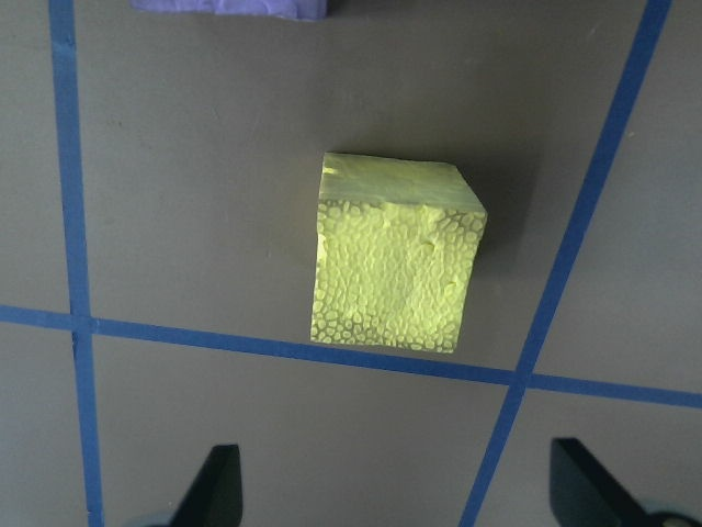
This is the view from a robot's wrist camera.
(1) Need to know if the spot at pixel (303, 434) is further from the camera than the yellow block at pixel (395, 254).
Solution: Yes
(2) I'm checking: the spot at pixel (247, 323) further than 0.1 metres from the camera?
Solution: Yes
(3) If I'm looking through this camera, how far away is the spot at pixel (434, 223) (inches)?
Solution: 6.9 inches
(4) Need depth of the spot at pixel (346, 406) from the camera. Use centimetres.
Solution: 28.8 centimetres
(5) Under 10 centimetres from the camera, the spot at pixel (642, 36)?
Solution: No
